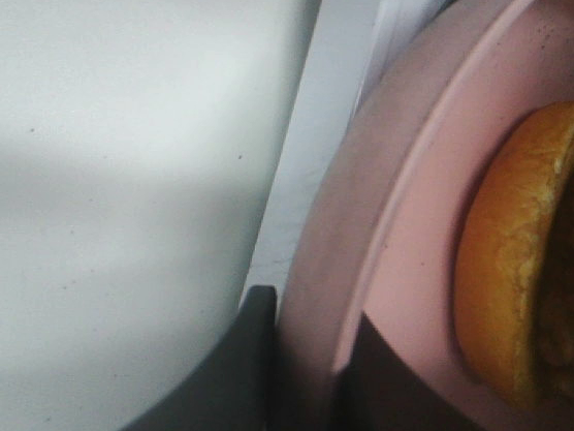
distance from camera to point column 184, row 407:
72mm
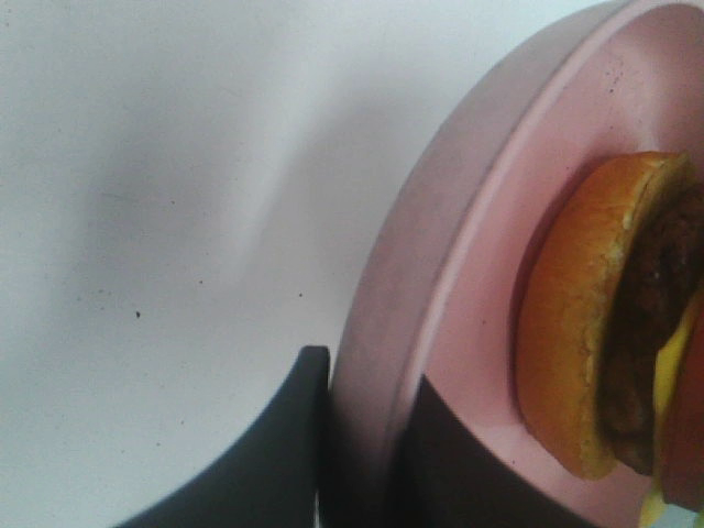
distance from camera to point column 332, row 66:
223mm
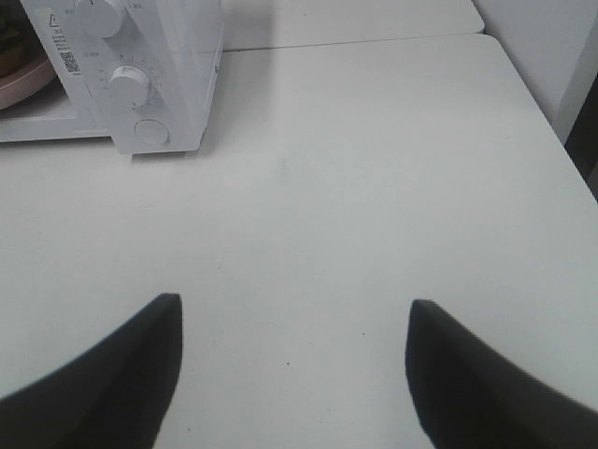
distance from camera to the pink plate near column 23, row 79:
529mm
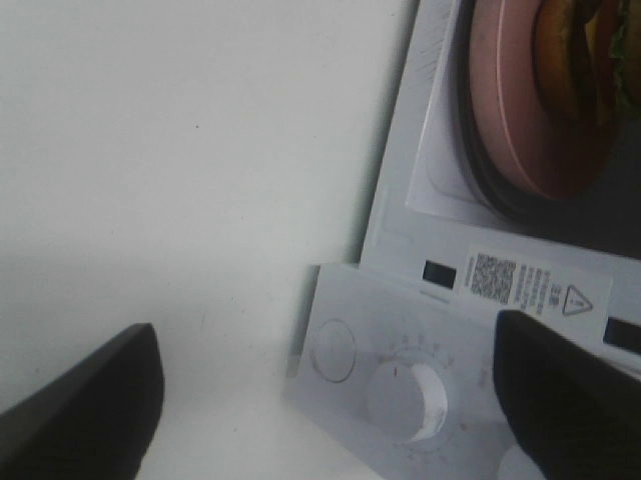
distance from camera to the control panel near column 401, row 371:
247mm
